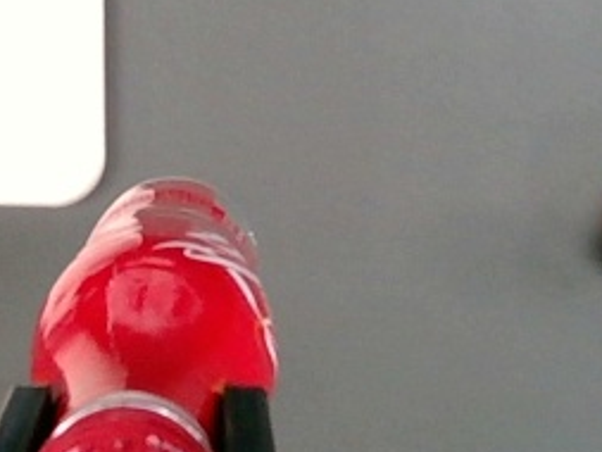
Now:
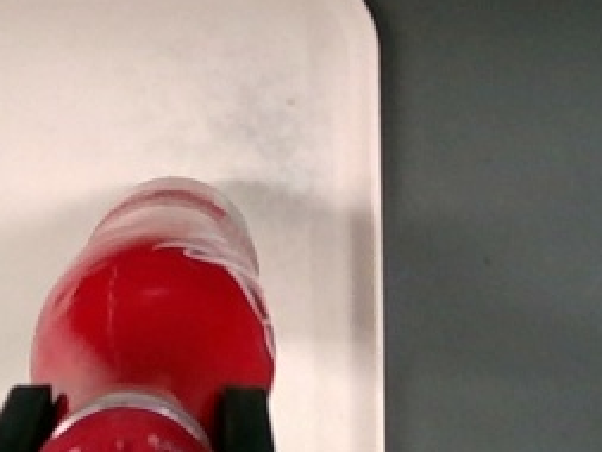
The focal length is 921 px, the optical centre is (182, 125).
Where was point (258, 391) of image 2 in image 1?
on the gripper
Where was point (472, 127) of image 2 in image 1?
out of view
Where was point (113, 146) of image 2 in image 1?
out of view
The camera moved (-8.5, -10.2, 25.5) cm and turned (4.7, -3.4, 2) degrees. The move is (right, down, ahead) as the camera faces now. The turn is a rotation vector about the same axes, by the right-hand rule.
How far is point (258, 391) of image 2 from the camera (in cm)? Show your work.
Same point in image 1: it moves with the camera, so can't triangulate
Depth ~ 14.4 cm
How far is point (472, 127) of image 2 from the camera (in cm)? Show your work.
Same point in image 1: out of view, so can't triangulate
Depth ~ 31.3 cm
